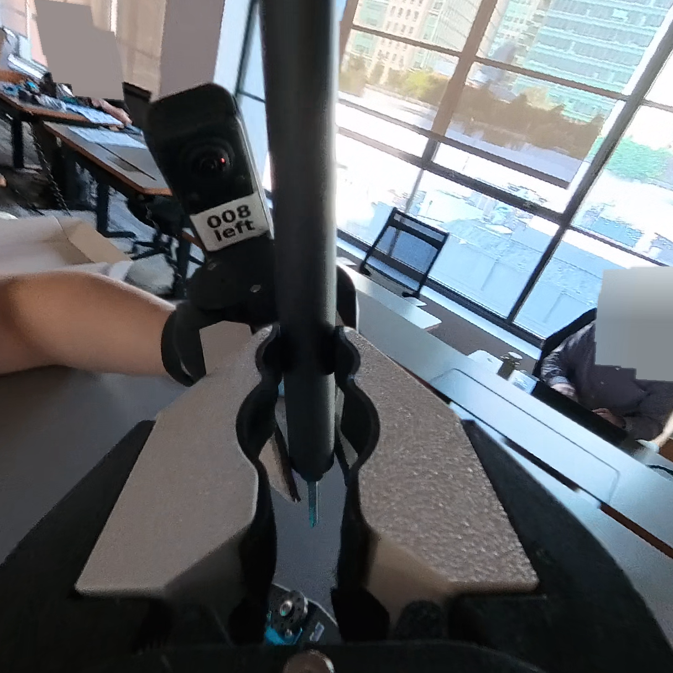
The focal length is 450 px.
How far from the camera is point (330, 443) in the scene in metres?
0.15

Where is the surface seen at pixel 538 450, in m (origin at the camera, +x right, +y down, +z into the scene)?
(0.259, 0.150, 0.576)

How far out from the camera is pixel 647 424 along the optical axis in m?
1.96

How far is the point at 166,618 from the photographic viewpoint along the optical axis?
5.9cm

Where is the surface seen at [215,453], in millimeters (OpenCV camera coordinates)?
(-24, 23, 84)

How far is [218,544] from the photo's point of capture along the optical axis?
6.6 centimetres

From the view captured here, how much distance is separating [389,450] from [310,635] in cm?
15.9

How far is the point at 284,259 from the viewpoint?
0.12 meters

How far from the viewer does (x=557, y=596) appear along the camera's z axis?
0.06 meters

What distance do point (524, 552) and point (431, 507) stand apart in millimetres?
15

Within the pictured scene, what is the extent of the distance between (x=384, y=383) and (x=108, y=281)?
13.62 inches

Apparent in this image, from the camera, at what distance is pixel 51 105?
336.4cm

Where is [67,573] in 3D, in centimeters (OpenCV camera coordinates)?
(-3.9, 3.5, 6.1)

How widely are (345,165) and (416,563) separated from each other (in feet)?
15.05

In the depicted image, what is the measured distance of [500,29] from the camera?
3.38m

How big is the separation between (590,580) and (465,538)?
0.057 feet

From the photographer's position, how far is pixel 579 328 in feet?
7.69
